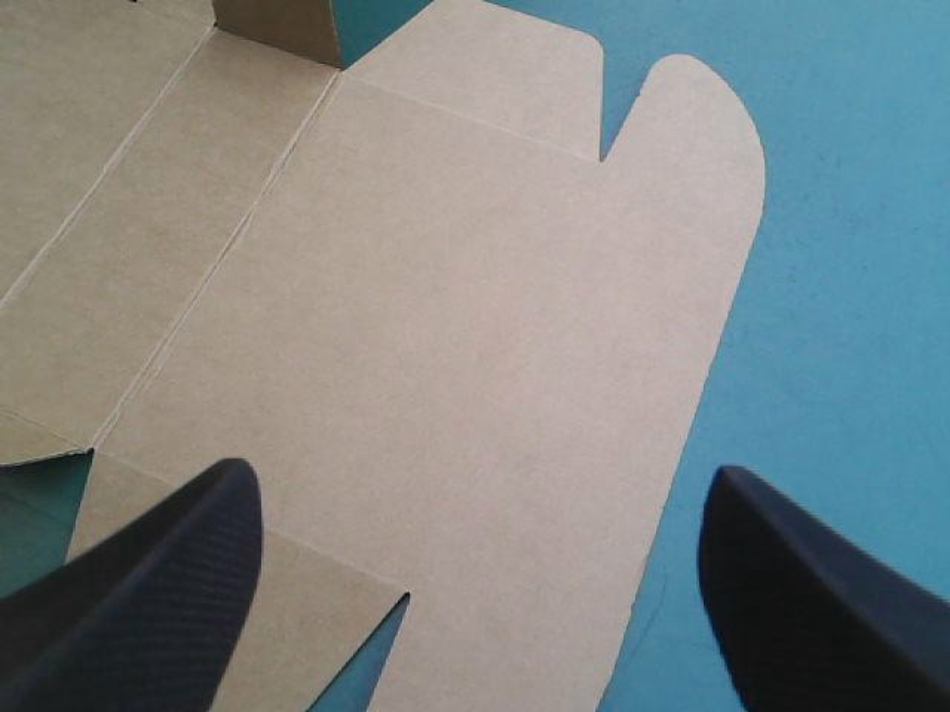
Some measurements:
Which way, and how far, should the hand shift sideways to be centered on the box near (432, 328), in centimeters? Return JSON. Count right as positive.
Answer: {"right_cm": -2.5}
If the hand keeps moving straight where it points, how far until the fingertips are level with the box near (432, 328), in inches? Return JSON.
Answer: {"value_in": 10.9}
